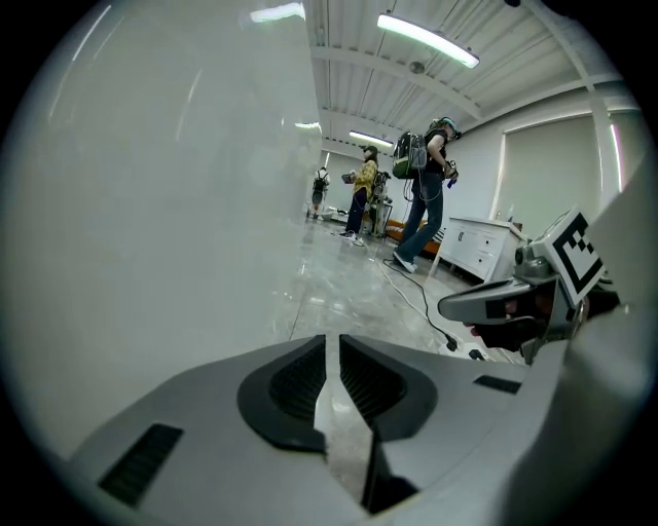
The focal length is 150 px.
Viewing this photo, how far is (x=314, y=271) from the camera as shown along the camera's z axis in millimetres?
808

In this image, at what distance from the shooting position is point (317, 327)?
43.3 centimetres

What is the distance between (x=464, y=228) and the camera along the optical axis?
1.552m

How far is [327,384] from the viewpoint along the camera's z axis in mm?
271

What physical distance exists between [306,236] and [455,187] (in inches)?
113.52

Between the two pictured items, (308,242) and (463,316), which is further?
(308,242)

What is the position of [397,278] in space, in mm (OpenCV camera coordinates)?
(470, 123, 1019)

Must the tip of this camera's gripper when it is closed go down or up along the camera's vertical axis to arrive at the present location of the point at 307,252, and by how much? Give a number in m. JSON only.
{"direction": "up", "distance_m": 0.118}

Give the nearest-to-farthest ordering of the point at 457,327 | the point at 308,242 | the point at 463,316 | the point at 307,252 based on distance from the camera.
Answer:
the point at 463,316 < the point at 457,327 < the point at 307,252 < the point at 308,242

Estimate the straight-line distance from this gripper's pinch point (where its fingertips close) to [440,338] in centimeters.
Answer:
59.9

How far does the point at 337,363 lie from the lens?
12.96 inches

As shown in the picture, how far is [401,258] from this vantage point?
52.93 inches

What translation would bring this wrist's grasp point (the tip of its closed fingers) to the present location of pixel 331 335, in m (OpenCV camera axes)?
(-0.002, 0.158, 0.305)

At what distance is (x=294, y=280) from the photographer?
666 millimetres

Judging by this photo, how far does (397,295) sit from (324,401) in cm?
65.0

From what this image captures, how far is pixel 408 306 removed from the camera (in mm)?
674

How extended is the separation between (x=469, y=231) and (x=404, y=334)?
6.014ft

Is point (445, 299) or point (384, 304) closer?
point (445, 299)

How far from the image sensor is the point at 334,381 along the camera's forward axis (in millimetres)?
282

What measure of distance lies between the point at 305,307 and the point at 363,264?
0.732 m

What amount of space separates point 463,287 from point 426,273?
438mm

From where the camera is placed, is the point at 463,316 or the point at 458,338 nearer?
the point at 463,316

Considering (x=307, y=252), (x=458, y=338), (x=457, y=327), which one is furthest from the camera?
(x=307, y=252)

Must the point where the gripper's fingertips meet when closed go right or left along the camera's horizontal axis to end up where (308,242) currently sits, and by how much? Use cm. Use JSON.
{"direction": "left", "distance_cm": 19.1}

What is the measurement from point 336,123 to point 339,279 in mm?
4635

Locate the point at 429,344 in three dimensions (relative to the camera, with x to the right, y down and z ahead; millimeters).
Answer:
(340, 286, 438)

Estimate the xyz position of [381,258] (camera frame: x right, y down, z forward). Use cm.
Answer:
(52.6, -2.8, 150.6)
